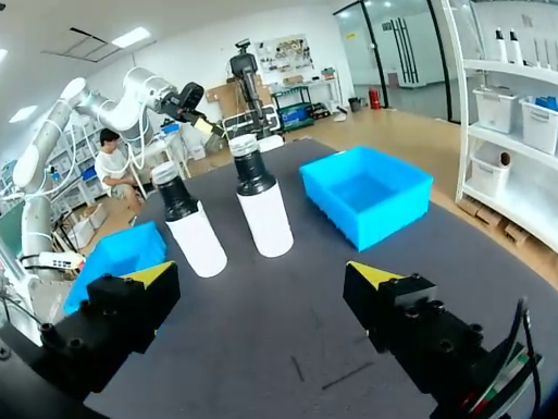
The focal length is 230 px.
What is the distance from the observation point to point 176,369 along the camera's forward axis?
0.737 ft

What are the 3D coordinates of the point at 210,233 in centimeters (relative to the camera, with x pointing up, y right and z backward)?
(-3.9, -10.8, -35.3)

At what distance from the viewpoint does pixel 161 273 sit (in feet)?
0.31

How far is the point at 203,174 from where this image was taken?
32.55 inches

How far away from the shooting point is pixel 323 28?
3.67 metres

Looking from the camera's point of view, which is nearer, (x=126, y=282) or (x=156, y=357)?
(x=126, y=282)

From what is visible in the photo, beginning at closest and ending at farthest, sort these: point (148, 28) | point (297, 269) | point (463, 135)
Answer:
point (297, 269) < point (463, 135) < point (148, 28)

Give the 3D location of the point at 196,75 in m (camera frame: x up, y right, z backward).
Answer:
(2.482, -1.549, -3.581)

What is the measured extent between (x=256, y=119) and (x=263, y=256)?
250.1cm

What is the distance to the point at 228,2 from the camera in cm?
253.7

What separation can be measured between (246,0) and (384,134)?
10.417 feet

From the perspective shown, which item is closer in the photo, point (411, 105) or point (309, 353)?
point (309, 353)

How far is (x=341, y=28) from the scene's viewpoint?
368.6 cm

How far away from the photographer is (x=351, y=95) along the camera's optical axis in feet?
14.83

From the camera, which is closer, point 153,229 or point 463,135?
point 153,229

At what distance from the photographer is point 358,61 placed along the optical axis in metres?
3.84

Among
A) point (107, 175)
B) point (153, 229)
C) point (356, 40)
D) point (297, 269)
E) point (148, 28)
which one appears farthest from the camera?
point (356, 40)

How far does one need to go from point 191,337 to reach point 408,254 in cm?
33.1

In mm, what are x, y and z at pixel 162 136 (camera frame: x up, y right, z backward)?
(863, -1418, -2444)

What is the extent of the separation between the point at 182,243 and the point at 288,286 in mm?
174

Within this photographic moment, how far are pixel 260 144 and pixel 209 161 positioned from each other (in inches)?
53.20

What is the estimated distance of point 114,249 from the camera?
430 mm

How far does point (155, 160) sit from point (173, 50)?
236.0 centimetres
